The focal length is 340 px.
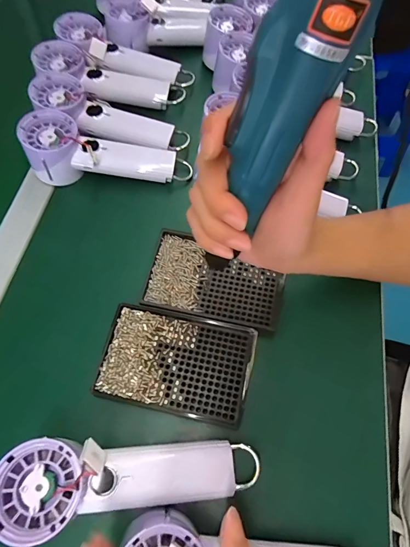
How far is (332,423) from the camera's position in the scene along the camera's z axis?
489mm

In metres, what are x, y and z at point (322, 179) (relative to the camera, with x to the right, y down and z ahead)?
(0.068, -0.054, 0.197)

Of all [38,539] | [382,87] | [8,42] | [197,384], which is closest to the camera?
[38,539]

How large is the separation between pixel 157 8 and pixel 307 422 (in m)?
0.632

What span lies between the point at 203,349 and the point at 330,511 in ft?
0.985

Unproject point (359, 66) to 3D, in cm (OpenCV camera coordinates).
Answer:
(22.3, -29.9, 49.1)

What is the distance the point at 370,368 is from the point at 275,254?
0.347m

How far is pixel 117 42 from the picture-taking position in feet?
1.603

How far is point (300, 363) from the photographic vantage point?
52.3 centimetres

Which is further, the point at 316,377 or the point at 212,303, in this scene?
the point at 316,377

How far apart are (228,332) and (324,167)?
0.623ft

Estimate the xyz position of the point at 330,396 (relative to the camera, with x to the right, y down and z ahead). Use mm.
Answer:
(186, 182, 504)

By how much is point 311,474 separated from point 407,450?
0.424 feet

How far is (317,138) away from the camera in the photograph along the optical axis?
18.4 centimetres

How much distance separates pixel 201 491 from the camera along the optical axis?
0.267 m

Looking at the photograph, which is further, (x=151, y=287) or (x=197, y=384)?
(x=151, y=287)

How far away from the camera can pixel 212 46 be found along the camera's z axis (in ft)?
1.572

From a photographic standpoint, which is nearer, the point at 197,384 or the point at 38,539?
the point at 38,539

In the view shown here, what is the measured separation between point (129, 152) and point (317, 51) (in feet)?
1.005

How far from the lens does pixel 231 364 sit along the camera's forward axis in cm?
32.1

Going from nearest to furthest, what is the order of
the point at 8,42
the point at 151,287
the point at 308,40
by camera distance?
the point at 308,40, the point at 151,287, the point at 8,42

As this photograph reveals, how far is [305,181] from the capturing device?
0.657 feet

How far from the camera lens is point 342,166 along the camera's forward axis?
1.347ft
